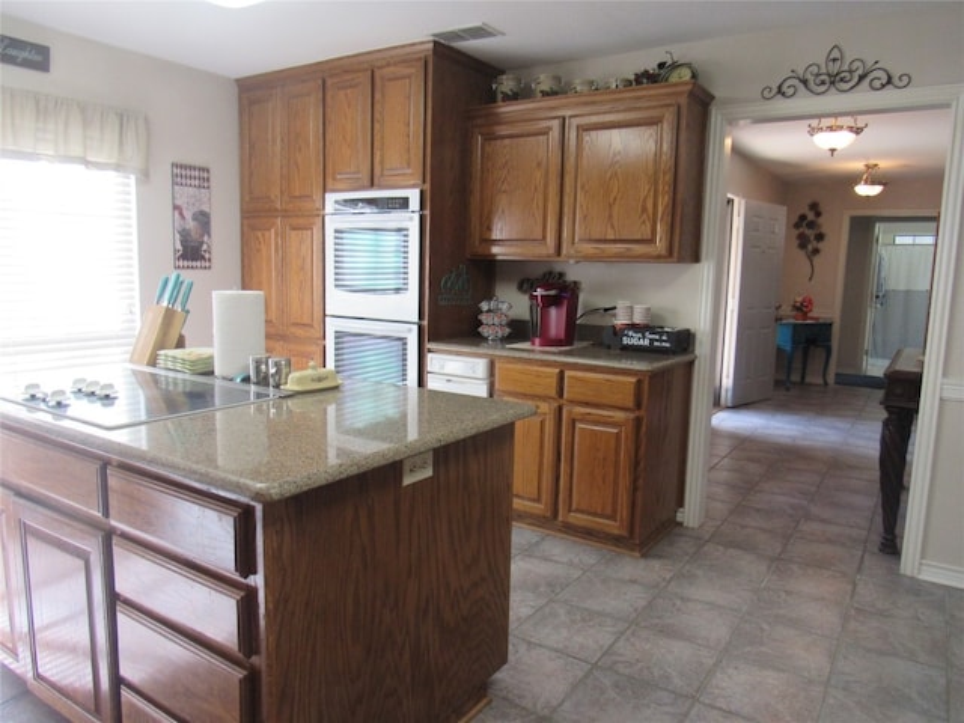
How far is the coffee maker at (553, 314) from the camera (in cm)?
346.3
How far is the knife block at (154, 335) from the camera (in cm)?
252.7
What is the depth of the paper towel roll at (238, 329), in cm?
225.0
